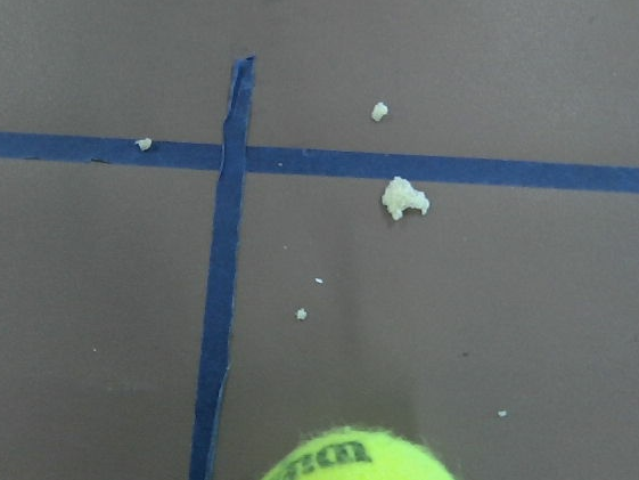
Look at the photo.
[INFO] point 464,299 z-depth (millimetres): 184
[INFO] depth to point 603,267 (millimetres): 188
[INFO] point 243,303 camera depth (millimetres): 181
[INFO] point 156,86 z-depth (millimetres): 198
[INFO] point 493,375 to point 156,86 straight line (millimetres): 159
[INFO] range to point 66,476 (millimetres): 169
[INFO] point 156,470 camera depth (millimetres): 170
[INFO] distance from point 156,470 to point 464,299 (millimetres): 117
